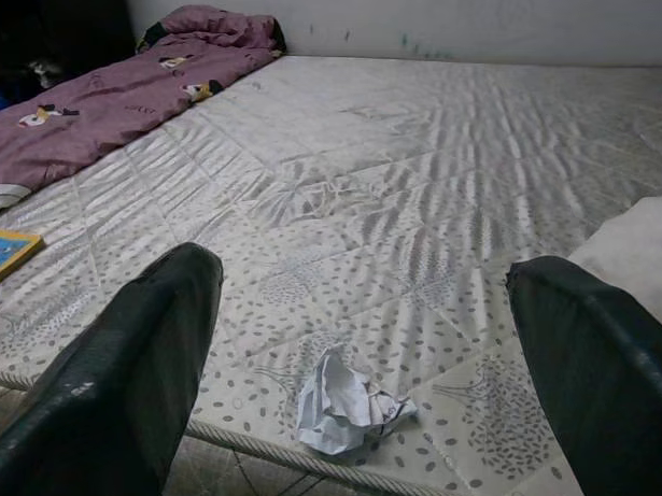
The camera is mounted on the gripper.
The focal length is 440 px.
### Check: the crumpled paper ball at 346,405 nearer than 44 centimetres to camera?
Yes.

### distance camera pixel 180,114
98.2 centimetres.

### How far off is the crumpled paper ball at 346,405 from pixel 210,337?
24.1 centimetres.

